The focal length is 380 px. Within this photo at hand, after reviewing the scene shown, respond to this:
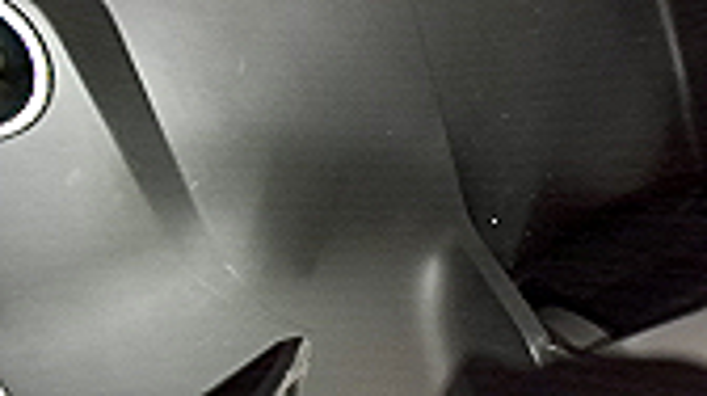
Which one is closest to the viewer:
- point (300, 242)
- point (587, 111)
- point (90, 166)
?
point (90, 166)

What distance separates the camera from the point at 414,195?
0.191 meters

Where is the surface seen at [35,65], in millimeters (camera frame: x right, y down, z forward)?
(-113, -52, 135)

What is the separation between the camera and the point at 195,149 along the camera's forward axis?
16.1 centimetres

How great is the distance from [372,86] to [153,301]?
0.139m

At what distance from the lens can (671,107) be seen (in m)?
0.250

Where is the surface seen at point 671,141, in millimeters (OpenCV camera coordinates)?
(218, -46, 254)

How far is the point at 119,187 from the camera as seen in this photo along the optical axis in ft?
0.505

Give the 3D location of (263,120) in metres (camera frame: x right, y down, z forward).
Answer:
(-0.038, -0.039, 0.166)

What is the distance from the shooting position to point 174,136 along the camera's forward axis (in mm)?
157

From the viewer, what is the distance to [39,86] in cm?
13.7

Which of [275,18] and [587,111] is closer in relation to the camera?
[275,18]

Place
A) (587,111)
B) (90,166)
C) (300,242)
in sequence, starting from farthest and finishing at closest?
1. (587,111)
2. (300,242)
3. (90,166)

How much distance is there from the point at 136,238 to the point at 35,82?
2.65 inches

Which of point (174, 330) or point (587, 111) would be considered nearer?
point (174, 330)

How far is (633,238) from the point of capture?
0.232 metres

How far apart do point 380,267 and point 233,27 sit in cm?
12.9

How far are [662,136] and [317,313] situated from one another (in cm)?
25.6

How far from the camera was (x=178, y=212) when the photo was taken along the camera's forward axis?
0.163 metres

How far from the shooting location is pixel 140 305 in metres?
0.165

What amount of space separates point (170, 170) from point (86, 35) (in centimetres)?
5.7

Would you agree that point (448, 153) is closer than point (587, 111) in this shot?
Yes

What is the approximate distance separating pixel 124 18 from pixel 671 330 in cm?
23.4
